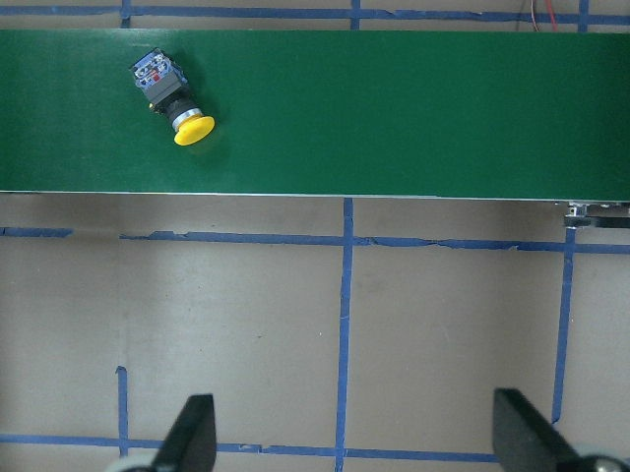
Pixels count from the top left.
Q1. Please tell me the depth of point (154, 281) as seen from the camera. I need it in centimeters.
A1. 50.5

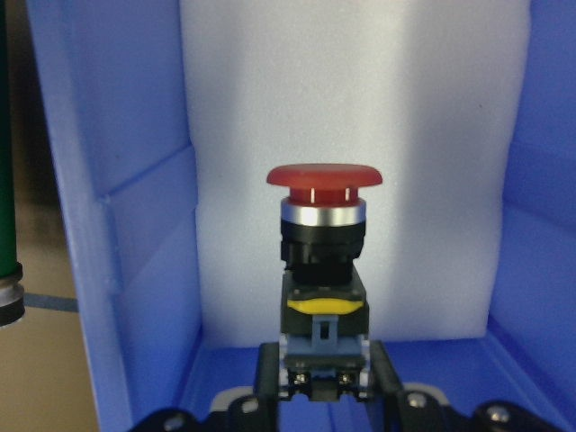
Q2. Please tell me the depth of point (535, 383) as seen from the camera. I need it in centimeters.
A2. 21.1

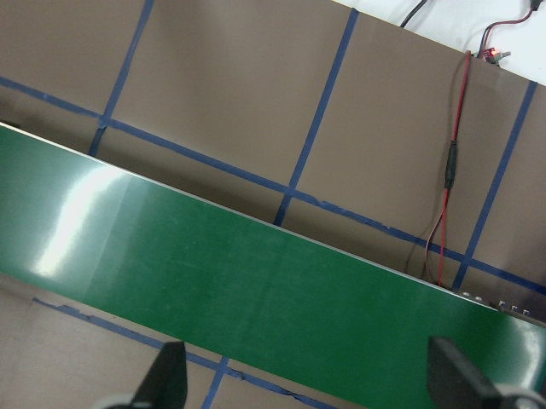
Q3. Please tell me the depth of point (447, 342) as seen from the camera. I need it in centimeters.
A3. 13.7

